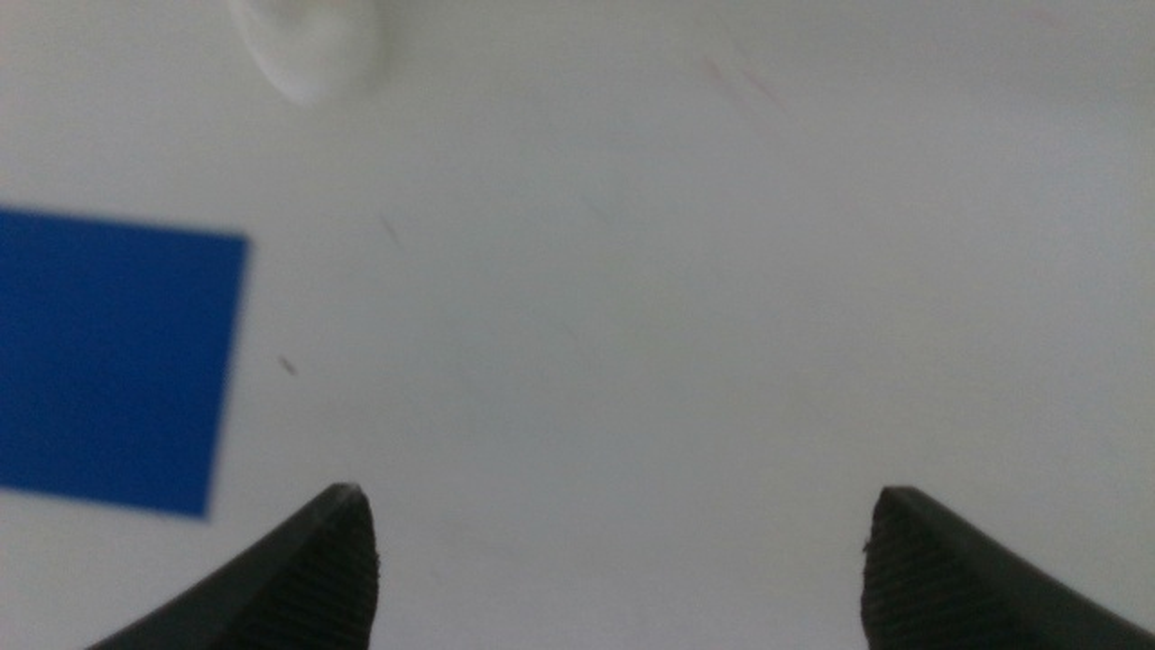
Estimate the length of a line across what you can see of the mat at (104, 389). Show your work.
Actual span ≈ 10.1 cm
Opposite edges: (92, 499), (124, 227)
Span in the image = √((124 − 92)² + (499 − 227)²) = 274 px
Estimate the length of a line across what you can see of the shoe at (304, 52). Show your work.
Actual span ≈ 5.5 cm
Opposite edges: (249, 52), (390, 52)
Span in the image = 390 − 249 = 141 px
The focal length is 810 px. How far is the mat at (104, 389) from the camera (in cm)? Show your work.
Depth = focal length × actual span ÷ span in the image = 810 × 10.1 ÷ 274 = 29.9 cm
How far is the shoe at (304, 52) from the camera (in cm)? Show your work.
Depth = focal length × actual span ÷ span in the image = 810 × 5.5 ÷ 141 = 31.6 cm
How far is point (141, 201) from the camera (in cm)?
31.1
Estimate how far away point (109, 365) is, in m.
0.301
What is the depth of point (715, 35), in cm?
30.1
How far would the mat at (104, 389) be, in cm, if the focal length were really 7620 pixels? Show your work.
Depth = focal length × actual span ÷ span in the image = 7620 × 10.1 ÷ 274 = 280.9 cm
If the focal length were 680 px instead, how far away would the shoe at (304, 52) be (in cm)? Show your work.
Depth = focal length × actual span ÷ span in the image = 680 × 5.5 ÷ 141 = 26.5 cm
